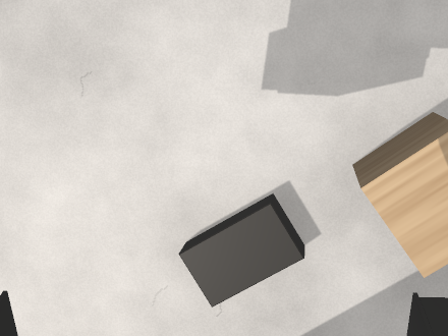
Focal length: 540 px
I need to center on the cube located at (435,193). Shift left or right? Answer in a sentence.
The cube located at (435,193) lies to the gripper's right.

What is the depth value of the cube located at (435,193)? No need to be exact. Answer in a sentence.
Along the camera's viewing axis, the cube located at (435,193) is 0.18 metres out.

please estimate depth for the block located at (242,251)
No need to be exact. Answer in a sentence.
In this image, the depth of the block located at (242,251) is roughly 0.21 metres.

